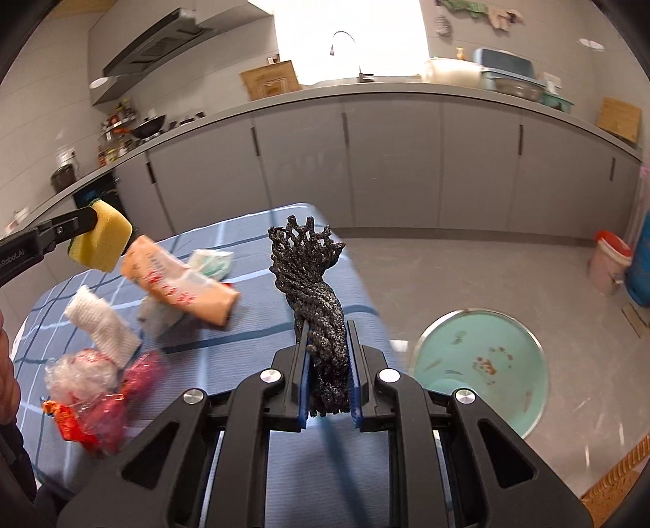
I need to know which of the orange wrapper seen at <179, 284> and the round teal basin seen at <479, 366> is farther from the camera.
the round teal basin
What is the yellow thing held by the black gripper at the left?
A sponge
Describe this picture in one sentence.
In a kitchen with grey cabinets, a black gripper holds a dark twisted object over a blue-covered table with wrappers and other small items, while a round basin sits on the floor.
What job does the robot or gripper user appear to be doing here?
Items on a cloth-covered table are being picked up, perhaps to tidy it.
